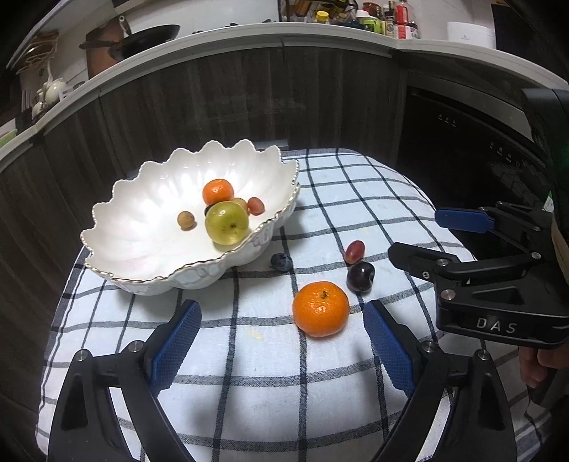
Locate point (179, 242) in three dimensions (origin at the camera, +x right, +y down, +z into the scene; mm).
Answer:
(-127, 1, 250)

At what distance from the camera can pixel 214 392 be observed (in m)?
0.134

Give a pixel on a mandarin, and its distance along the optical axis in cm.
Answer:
(218, 191), 27.1 cm

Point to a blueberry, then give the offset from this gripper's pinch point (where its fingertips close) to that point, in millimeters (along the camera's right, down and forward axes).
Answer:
(282, 262), offset (0, -15, 83)

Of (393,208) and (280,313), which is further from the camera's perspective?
(393,208)

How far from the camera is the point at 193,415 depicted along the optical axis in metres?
0.117

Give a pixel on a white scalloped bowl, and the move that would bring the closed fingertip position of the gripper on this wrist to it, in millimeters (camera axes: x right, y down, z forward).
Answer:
(142, 220), offset (-208, -67, 148)

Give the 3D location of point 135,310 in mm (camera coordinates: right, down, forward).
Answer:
(-156, 73, 186)

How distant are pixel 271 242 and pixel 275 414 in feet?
0.588

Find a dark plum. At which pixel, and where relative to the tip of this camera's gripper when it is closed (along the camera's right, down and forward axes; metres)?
[360,276], offset (0.070, -0.004, 0.053)

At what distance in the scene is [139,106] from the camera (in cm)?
45.9

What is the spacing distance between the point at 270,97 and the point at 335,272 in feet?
1.836

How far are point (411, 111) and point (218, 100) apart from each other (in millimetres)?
595

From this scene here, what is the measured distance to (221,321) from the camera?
0.182 metres

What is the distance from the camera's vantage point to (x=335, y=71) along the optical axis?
0.488 meters

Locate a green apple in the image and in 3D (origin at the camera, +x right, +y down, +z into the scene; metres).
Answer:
(227, 223), at (-0.056, -0.019, 0.215)

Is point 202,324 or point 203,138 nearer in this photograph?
point 202,324

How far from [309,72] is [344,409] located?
0.714m

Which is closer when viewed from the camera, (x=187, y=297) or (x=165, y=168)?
(x=187, y=297)

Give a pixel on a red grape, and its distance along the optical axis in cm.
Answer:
[355,251], 21.5 cm

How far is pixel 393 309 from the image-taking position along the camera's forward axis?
6.87 inches

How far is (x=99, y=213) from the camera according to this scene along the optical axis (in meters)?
0.220

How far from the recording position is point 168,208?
306mm
